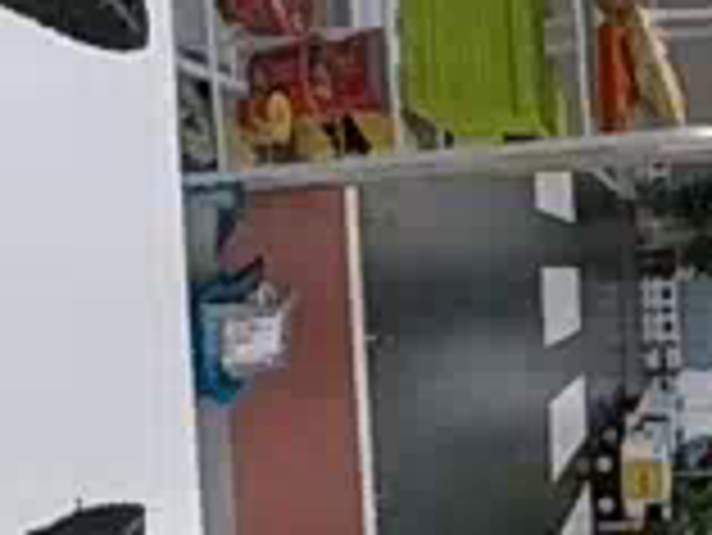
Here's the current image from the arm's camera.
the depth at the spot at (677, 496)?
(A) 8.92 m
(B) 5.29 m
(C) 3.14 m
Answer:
(A)
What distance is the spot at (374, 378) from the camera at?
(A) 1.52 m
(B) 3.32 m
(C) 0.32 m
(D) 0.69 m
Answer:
(B)
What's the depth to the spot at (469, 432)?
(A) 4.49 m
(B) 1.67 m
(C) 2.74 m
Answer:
(A)
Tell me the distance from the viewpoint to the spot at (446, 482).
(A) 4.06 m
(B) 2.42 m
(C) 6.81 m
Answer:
(A)
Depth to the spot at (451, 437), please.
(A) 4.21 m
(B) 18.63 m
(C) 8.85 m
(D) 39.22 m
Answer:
(A)
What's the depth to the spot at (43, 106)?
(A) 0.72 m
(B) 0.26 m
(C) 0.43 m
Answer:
(C)
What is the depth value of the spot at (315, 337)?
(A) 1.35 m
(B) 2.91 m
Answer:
(B)
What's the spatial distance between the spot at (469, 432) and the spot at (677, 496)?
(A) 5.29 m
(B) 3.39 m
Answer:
(A)
